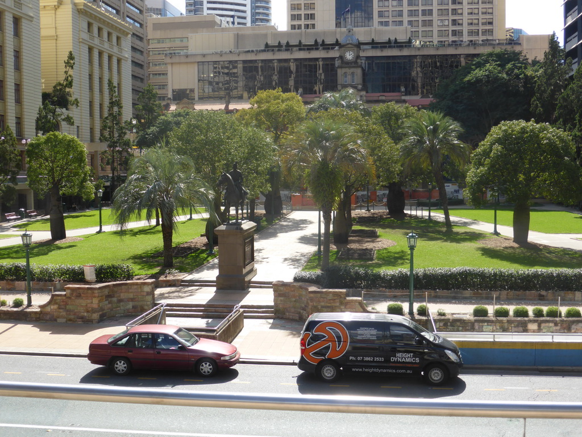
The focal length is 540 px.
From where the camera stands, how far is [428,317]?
19812 millimetres

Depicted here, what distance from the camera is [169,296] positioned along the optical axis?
24.9 m

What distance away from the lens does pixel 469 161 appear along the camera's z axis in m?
44.6

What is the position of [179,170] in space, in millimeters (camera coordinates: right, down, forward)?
(-6196, -2678, 30312)

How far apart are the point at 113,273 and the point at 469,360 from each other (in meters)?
17.2

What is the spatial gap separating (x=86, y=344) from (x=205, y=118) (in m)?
19.9

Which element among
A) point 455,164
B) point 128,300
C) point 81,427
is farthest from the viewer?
point 455,164

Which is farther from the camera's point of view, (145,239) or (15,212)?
(15,212)

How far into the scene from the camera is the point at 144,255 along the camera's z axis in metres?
33.5

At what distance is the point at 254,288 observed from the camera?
2622 centimetres

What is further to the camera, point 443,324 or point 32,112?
point 32,112

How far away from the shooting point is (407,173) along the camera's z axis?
4216 centimetres

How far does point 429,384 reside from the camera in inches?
583

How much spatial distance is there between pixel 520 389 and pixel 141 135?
200ft

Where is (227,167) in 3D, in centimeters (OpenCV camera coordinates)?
(-403, -324, 3425)

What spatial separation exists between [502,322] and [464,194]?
1710cm

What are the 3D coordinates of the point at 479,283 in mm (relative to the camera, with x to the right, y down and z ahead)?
(8459, 2896, 24406)

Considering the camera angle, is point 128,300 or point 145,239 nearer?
point 128,300

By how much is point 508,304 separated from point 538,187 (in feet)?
40.2

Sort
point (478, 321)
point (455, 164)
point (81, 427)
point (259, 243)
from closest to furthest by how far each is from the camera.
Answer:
point (81, 427)
point (478, 321)
point (259, 243)
point (455, 164)

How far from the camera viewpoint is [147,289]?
23.0m

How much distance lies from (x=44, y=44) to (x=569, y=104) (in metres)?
62.2

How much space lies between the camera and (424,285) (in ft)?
80.5
